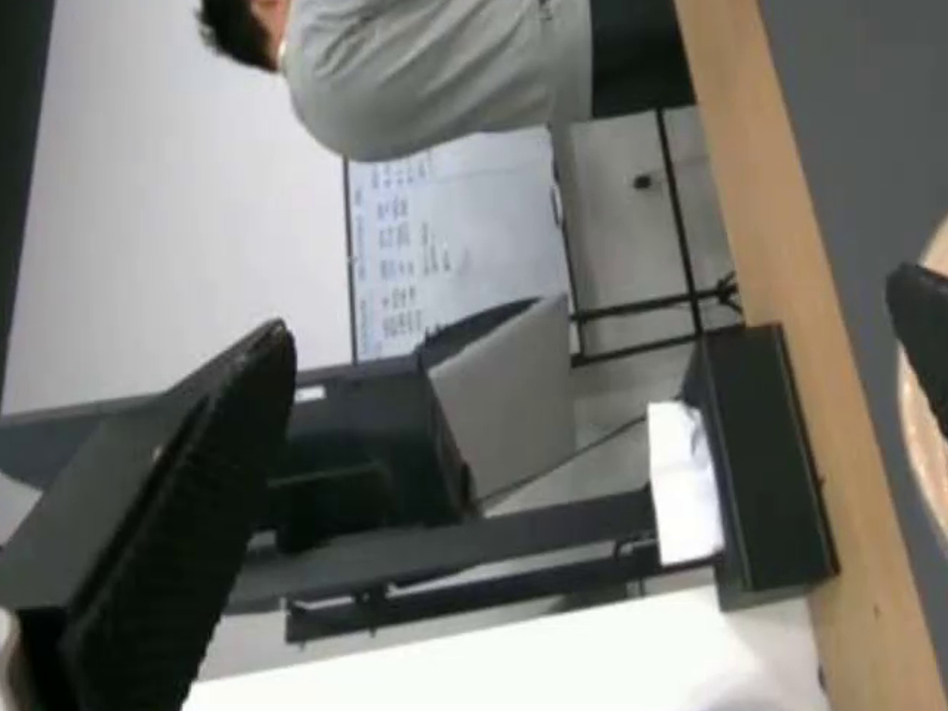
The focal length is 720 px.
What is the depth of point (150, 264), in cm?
326.6
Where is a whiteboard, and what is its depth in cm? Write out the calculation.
Position in the image: (455, 224)
Edge pixels: (350, 258), (560, 228)
Span in pixels = √((560 - 350)² + (258 - 228)²) = 212 px
True span ≈ 94.0 cm
Depth = focal length × true span / span in pixels = 720 × 94.0 / 212 = 319.2 cm
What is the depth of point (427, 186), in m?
3.247
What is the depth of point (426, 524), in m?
1.021
